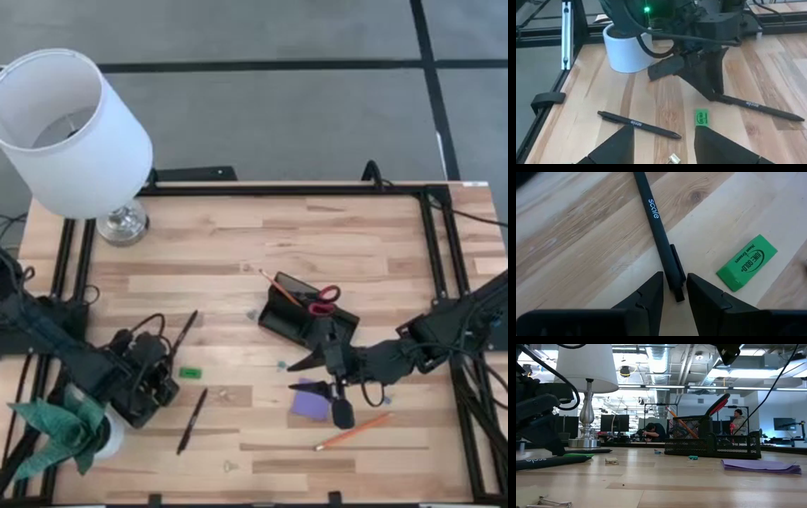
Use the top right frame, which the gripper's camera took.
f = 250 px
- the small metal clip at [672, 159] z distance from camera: 13.2 inches
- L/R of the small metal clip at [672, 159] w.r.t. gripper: Right
